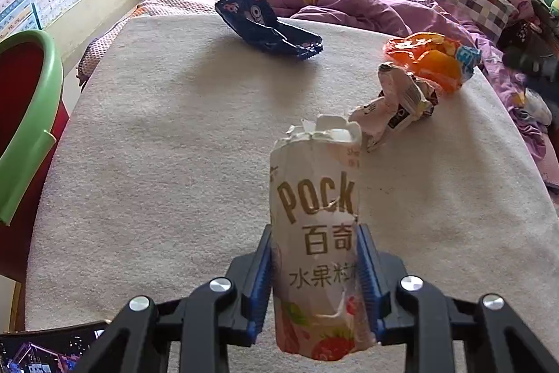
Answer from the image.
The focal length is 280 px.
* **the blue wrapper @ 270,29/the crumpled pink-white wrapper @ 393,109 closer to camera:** the crumpled pink-white wrapper
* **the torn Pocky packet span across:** 32 millimeters
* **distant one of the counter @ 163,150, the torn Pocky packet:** the counter
